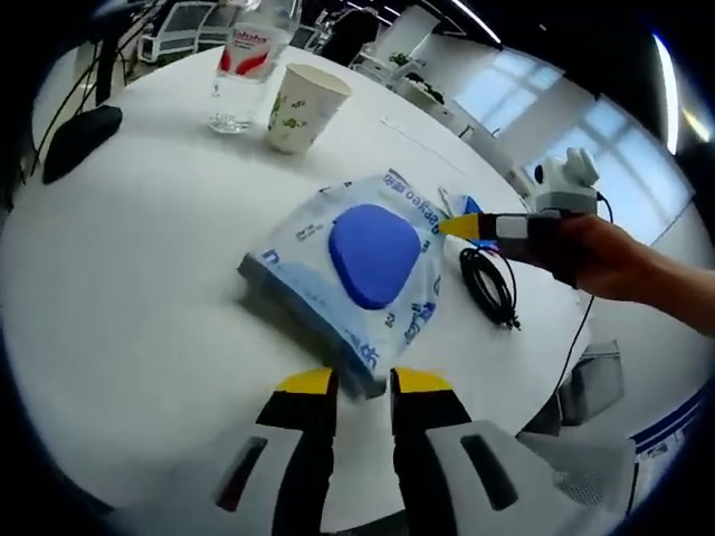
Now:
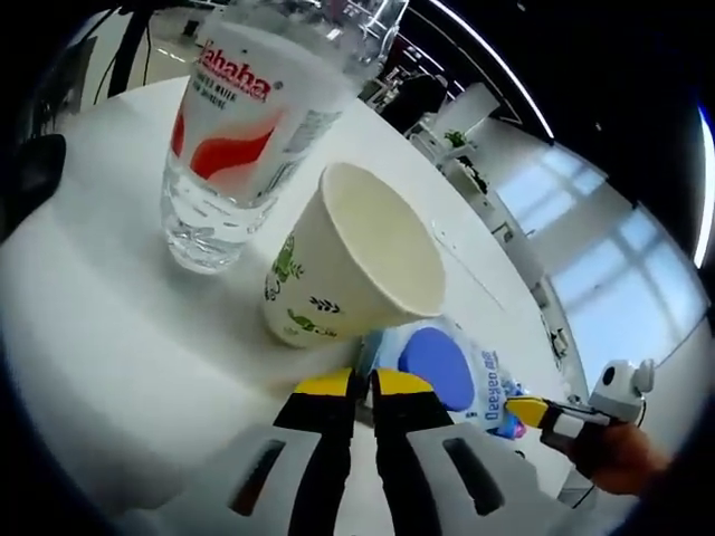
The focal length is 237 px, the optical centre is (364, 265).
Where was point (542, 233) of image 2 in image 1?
[507, 130]
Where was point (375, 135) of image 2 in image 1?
[316, 68]
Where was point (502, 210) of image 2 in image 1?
[463, 115]
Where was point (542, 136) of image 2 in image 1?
[489, 43]
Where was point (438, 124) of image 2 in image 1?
[379, 51]
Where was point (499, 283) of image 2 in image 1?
[456, 157]
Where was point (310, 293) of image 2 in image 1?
[291, 102]
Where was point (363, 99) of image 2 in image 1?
[299, 47]
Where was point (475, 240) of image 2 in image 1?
[424, 126]
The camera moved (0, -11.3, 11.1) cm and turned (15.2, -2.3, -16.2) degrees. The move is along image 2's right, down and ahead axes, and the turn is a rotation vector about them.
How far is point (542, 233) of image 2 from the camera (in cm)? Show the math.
In image 1: (507, 130)
Lens distortion: too large to triangulate
Depth by eye ≈ 258.4 cm
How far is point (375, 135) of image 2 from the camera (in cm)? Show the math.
In image 1: (316, 68)
Lens distortion: too large to triangulate
Depth by eye ≈ 51.0 cm
